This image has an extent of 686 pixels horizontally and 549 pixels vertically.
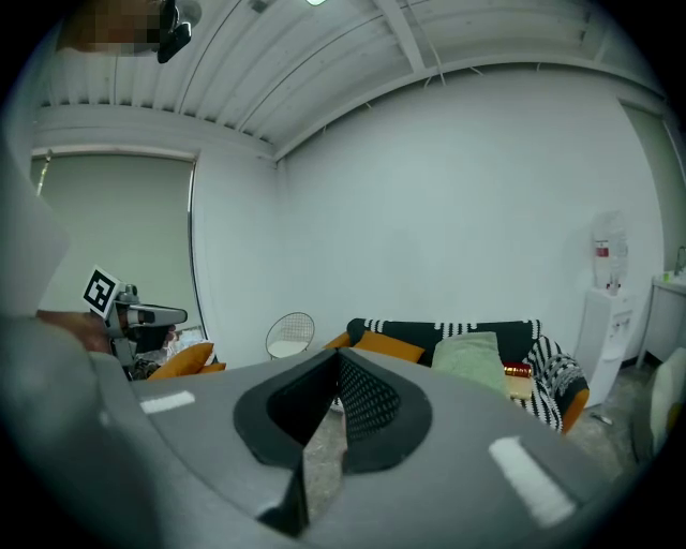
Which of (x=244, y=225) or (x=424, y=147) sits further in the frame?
(x=244, y=225)

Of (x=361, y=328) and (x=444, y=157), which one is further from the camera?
(x=361, y=328)

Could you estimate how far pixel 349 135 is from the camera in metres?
1.448

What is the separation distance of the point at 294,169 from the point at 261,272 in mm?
1428

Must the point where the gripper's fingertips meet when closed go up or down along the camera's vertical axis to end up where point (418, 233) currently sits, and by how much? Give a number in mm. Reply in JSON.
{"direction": "up", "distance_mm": 372}

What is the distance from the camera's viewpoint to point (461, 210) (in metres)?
1.035

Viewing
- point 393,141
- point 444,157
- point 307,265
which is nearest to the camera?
point 444,157

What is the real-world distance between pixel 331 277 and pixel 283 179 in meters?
1.522

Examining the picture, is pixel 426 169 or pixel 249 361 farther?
pixel 249 361

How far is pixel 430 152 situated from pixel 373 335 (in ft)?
5.511

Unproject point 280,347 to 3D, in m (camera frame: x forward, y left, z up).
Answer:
(1.607, 0.660, -0.834)

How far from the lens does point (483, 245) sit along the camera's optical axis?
3.189ft

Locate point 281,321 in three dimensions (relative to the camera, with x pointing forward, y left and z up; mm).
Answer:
(1906, 744, -620)

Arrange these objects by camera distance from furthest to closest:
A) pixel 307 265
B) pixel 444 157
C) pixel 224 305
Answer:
pixel 307 265 → pixel 224 305 → pixel 444 157

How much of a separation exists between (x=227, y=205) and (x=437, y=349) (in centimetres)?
248.3

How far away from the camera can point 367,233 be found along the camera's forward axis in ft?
4.921

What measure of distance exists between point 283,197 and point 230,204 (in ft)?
2.300

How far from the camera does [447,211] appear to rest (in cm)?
109.9

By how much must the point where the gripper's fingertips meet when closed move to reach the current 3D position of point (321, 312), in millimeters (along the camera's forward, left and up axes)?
(1819, 235, -447)

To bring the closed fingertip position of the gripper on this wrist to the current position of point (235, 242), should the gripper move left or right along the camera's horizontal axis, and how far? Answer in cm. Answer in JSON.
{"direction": "left", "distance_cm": 116.2}

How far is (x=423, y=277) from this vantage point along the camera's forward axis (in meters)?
1.265

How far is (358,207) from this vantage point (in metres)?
1.514

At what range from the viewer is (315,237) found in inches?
72.48

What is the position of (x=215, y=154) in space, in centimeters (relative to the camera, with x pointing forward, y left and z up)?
(134.7, 144.7, 135.3)

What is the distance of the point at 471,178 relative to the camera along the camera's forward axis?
0.944 meters

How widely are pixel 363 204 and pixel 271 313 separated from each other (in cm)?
164.1

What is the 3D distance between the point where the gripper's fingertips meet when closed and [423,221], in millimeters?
1384
